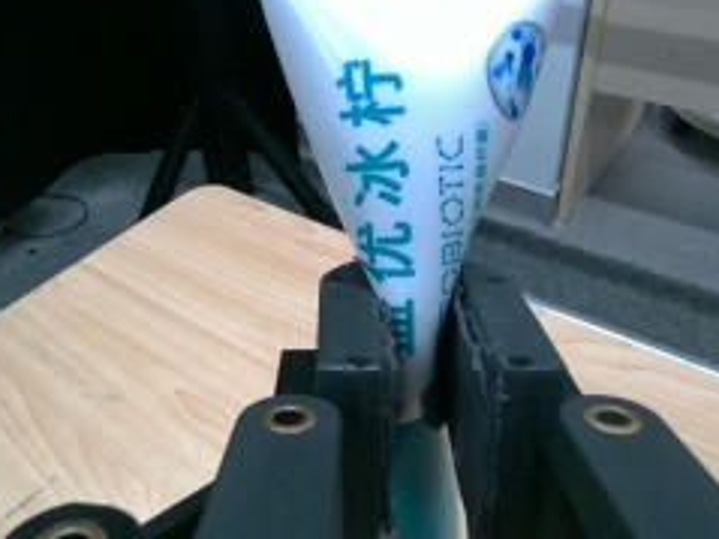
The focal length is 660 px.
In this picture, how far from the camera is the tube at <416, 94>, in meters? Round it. 0.08 meters
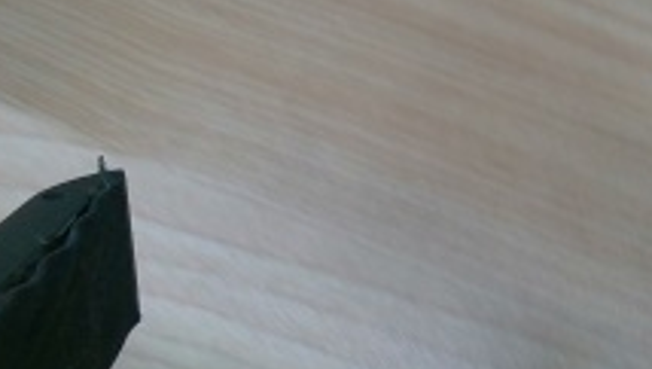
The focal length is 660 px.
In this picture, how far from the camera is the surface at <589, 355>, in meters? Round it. 0.13 meters
